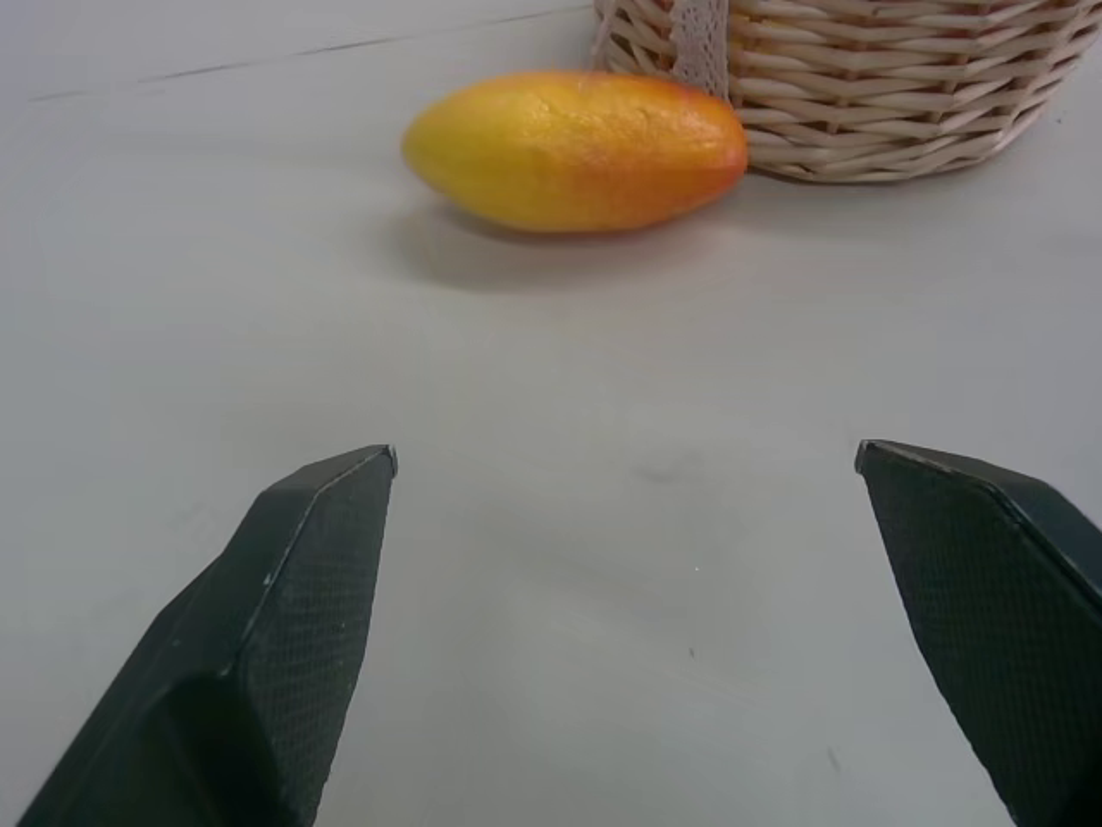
Width across the mango, please. Tell me briefly.
Around 1.9 inches, I'd say.
How much length does the mango have? Tell me briefly.
It comes to about 4.4 inches.
